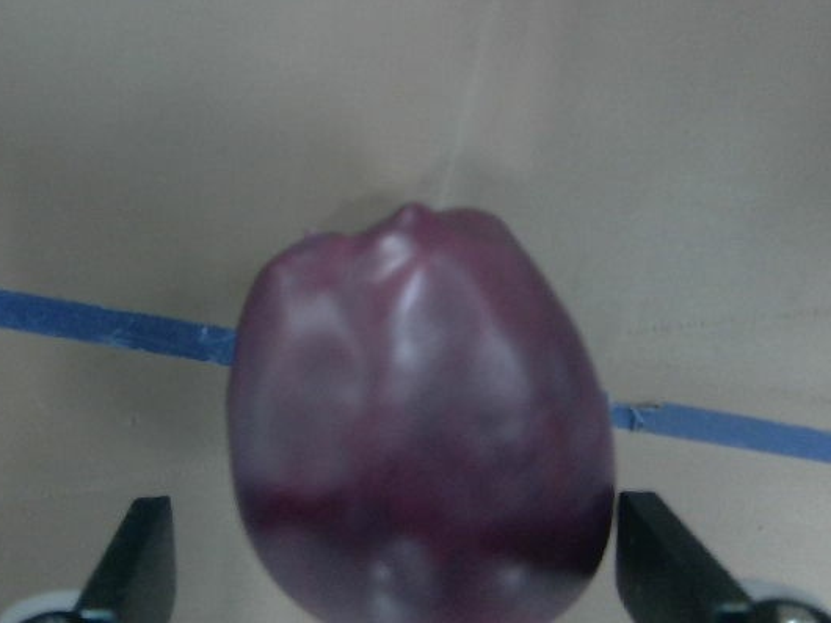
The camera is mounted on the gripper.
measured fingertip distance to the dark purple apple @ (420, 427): 0.028 meters
